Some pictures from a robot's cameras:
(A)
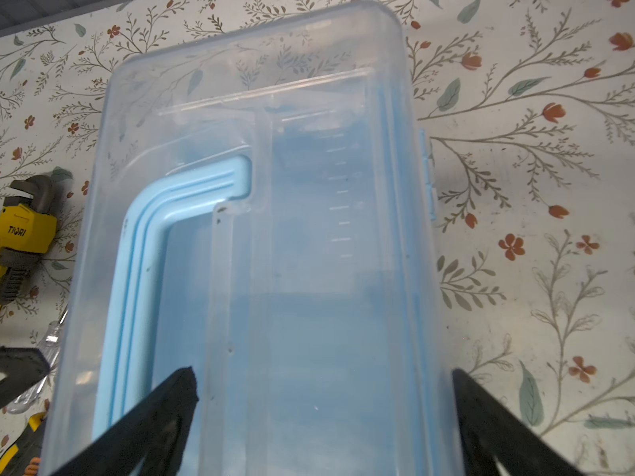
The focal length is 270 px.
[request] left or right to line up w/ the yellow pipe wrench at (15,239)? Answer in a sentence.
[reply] To reach the yellow pipe wrench at (15,239), the hand has to go left.
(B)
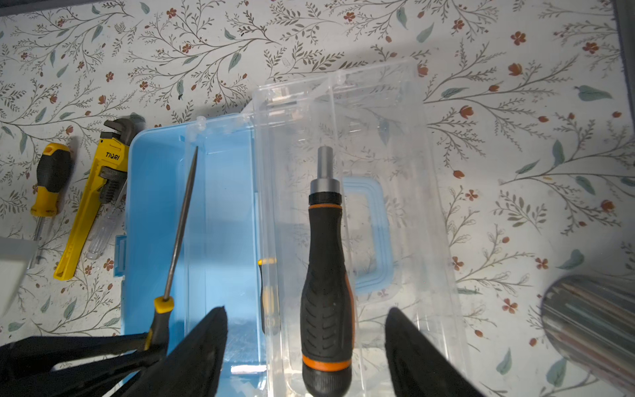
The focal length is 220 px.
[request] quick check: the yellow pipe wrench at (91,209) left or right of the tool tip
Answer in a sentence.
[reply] The yellow pipe wrench at (91,209) lies to the gripper's left.
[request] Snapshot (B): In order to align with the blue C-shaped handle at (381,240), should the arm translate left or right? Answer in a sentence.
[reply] Measured against the claw, the blue C-shaped handle at (381,240) lies right.
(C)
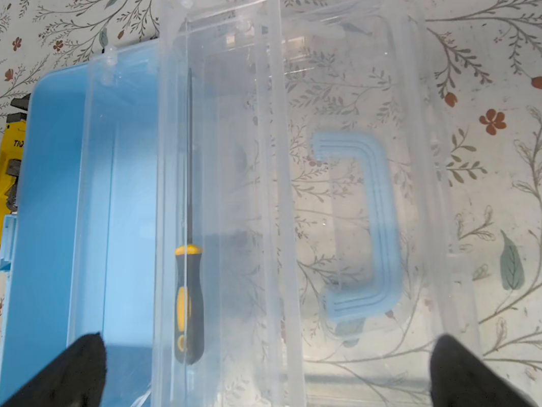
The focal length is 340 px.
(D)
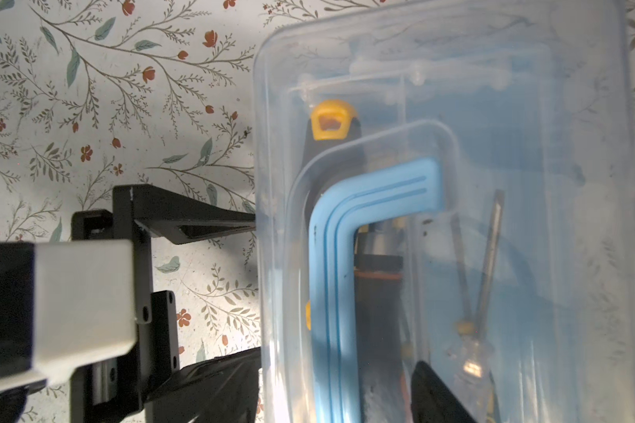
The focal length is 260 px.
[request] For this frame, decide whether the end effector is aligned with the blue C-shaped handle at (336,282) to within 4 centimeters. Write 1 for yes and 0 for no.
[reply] 1
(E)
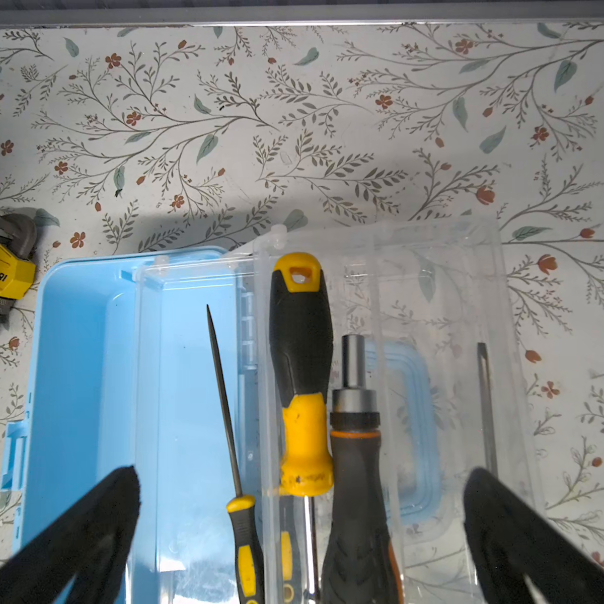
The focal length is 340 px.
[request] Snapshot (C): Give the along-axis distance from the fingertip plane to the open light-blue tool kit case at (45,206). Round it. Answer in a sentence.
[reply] For the fingertips to be even with the open light-blue tool kit case at (45,206), the arm must advance 17 centimeters.
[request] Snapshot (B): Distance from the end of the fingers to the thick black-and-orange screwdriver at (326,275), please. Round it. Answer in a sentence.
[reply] The thick black-and-orange screwdriver at (326,275) lies roughly 5 centimeters from the fingertips.
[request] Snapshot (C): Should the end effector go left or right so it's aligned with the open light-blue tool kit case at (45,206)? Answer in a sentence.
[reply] The side of the gripper that the open light-blue tool kit case at (45,206) is on is the left.
